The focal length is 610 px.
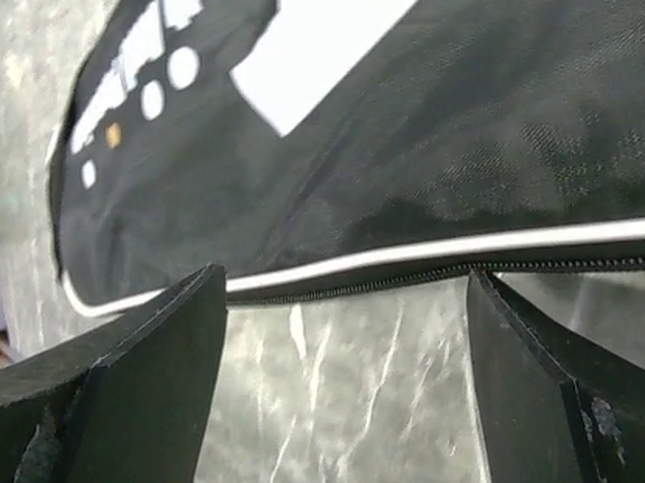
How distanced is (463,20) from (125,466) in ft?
0.34

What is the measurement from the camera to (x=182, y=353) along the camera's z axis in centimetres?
11.7

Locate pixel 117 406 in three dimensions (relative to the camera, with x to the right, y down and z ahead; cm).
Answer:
(-2.9, 2.3, 8.9)

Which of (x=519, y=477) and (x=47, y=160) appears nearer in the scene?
(x=519, y=477)

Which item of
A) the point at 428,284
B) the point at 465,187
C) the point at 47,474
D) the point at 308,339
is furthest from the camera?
the point at 308,339

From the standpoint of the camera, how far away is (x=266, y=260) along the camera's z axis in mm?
203

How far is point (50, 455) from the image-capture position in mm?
72

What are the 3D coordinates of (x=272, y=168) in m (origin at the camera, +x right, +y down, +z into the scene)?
(-0.015, -0.023, 0.188)

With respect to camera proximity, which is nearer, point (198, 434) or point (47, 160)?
point (198, 434)

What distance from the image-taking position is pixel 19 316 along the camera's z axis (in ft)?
1.93

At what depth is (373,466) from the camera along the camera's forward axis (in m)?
0.22

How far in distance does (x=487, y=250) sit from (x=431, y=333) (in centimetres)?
5.0

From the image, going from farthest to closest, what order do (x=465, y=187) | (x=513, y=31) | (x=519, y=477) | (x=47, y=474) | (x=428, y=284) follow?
(x=428, y=284) → (x=465, y=187) → (x=513, y=31) → (x=519, y=477) → (x=47, y=474)

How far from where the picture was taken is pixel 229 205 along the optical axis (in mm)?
212

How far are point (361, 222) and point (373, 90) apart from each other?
0.04 metres

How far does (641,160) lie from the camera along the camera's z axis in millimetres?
108

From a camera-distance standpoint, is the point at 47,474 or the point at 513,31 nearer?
the point at 47,474

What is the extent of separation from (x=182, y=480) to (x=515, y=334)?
68mm

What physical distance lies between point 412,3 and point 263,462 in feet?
0.72

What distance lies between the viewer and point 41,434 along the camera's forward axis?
0.230ft

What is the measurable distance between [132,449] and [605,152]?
9.7 cm

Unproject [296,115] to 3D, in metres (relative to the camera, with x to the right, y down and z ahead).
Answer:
(-0.007, -0.036, 0.173)

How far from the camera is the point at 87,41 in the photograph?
13.20 inches
